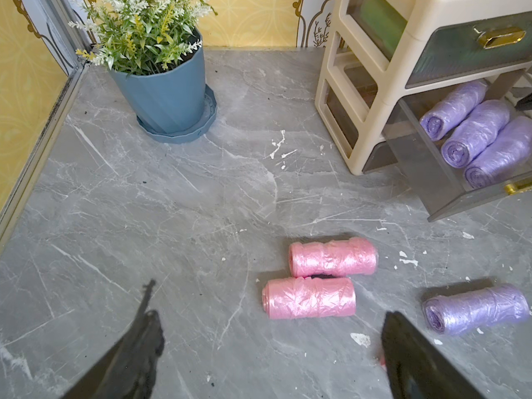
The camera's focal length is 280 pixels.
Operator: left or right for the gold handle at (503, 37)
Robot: right
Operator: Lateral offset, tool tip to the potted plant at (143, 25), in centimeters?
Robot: 14.3 to the left
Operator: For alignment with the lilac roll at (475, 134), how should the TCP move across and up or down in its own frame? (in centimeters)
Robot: 23.4 to the right / 2.1 down
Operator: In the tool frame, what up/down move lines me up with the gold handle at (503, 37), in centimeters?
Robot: 7.3 up
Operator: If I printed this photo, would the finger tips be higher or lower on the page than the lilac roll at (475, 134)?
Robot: lower
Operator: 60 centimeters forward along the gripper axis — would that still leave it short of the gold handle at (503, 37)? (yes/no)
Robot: no
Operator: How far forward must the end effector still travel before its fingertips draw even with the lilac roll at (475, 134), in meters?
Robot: 0.235
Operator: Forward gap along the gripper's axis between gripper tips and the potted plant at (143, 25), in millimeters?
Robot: 291
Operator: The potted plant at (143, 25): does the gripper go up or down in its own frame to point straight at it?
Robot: up
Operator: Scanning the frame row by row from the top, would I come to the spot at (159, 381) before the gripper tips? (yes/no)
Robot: no
